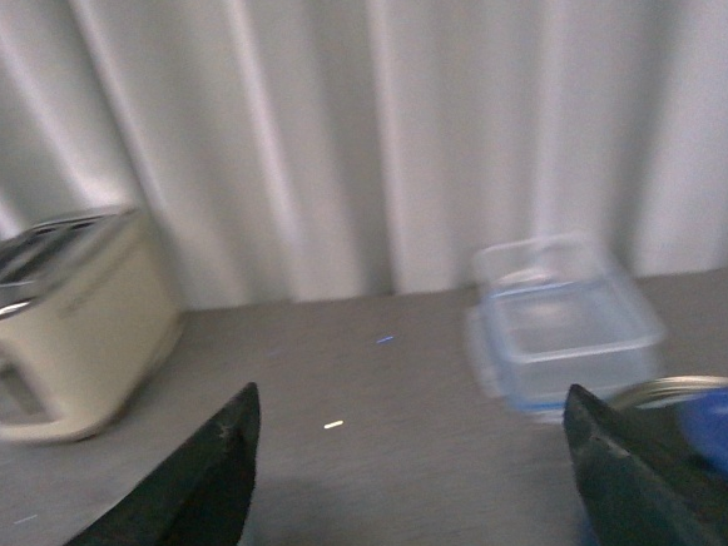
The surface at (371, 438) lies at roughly 47 cm from the camera.
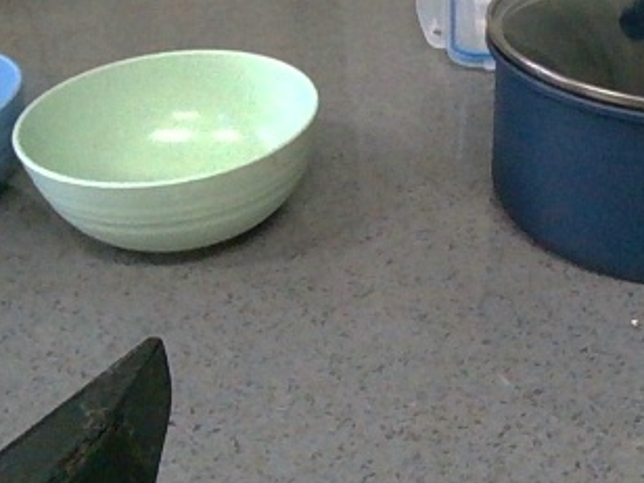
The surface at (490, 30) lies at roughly 36 cm from the camera.
